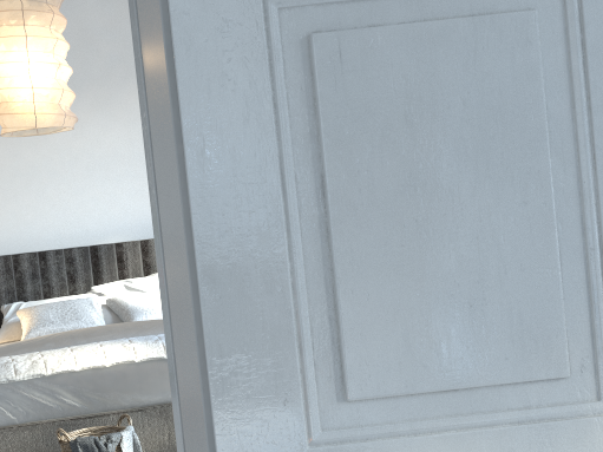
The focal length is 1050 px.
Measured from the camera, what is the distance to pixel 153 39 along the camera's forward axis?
1.53 metres

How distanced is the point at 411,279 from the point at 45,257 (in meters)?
5.55

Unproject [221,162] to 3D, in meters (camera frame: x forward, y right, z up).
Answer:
(1.38, -0.11, 0.08)

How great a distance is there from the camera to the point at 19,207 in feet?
22.2

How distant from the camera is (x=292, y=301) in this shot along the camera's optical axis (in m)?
1.40

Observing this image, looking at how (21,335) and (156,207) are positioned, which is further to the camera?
(21,335)

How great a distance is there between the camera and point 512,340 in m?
1.44

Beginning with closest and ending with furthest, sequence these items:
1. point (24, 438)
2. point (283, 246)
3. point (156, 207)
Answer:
point (283, 246), point (156, 207), point (24, 438)

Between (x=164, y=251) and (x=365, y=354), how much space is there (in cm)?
41

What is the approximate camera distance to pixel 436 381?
1.42 meters

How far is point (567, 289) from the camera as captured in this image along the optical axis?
1453 millimetres

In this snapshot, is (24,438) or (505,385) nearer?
(505,385)

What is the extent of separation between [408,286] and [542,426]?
0.86 ft

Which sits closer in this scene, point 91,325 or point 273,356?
point 273,356

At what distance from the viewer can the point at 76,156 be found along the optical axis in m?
6.88

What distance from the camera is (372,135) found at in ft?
4.62

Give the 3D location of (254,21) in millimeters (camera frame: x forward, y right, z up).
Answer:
(1387, -63, 268)

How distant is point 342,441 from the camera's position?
1.41m

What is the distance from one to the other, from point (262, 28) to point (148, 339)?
3.79m

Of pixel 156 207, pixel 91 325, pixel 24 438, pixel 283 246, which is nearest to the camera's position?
pixel 283 246

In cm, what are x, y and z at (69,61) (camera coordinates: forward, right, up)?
(687, -154, 109)

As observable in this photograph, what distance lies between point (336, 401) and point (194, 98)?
0.45 m

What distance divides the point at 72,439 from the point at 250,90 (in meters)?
3.46
